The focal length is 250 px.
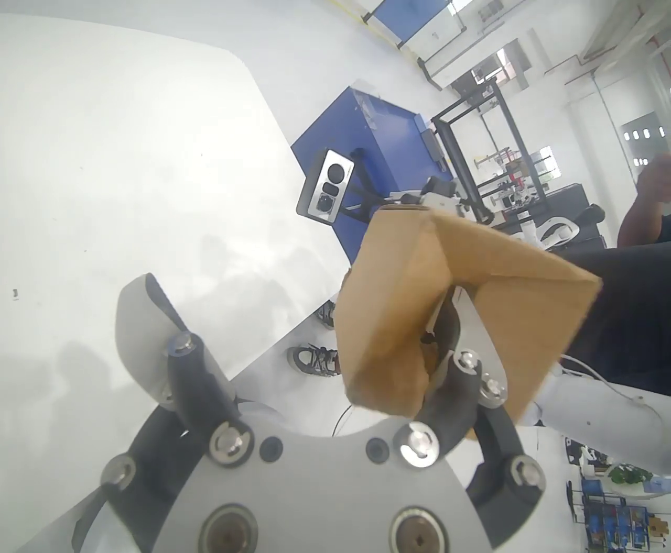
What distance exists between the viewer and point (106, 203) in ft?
1.004

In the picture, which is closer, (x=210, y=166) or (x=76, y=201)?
(x=76, y=201)

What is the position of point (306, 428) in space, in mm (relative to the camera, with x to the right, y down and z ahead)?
(-97, 737, 1195)

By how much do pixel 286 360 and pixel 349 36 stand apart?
12.613 ft

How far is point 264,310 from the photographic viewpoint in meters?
0.421

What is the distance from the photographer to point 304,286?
49.7 cm

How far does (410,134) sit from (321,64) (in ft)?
6.936

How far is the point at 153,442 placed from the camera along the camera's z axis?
70 mm

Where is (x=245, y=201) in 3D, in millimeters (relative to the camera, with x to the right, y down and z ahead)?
(-149, -136, 456)

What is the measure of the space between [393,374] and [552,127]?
7.465m

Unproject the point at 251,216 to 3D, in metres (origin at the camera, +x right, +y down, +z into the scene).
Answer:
(-0.137, -0.109, 0.459)

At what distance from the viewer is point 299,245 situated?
20.46 inches

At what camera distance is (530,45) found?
4.529 m

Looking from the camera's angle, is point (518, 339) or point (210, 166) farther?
point (210, 166)

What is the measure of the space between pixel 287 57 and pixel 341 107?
1944mm

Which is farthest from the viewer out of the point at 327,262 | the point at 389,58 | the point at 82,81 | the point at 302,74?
the point at 389,58

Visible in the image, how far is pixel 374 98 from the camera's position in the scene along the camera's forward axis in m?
0.649

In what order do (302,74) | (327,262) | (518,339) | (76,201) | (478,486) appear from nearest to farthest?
1. (478,486)
2. (518,339)
3. (76,201)
4. (327,262)
5. (302,74)

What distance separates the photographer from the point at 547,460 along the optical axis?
358.0cm

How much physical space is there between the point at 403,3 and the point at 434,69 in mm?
1626

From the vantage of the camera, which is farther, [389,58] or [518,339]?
[389,58]

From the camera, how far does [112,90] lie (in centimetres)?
34.5

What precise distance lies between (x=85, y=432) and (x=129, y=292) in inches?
10.98
